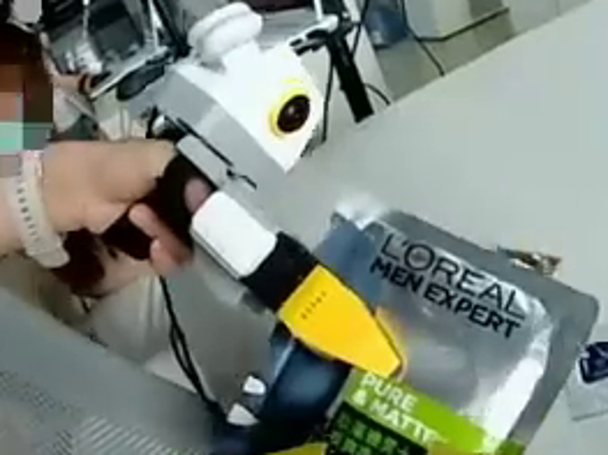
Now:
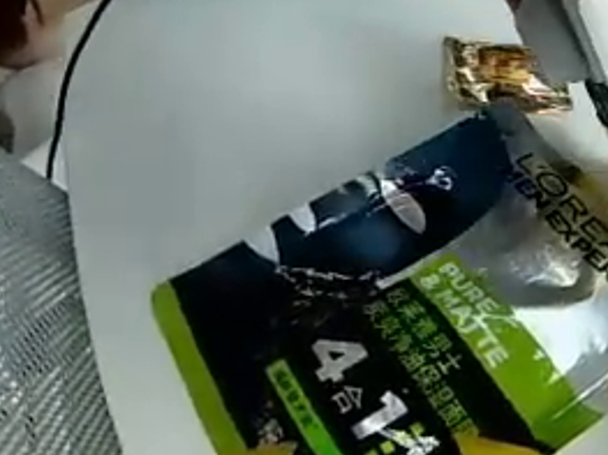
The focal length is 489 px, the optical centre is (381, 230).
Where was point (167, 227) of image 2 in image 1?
hidden
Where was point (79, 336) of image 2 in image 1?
out of view
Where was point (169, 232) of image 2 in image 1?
hidden
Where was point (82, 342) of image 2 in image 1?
out of view
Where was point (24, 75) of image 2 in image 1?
[106, 302]
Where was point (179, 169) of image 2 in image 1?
hidden
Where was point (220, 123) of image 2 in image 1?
hidden
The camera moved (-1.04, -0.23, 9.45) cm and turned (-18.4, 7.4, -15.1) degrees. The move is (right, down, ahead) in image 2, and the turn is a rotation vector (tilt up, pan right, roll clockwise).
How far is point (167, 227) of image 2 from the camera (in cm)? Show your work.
In image 1: hidden, so can't triangulate
Depth by eye ≈ 17.5 cm
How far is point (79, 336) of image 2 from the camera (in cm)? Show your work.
In image 1: out of view, so can't triangulate
Depth by eye ≈ 15.2 cm
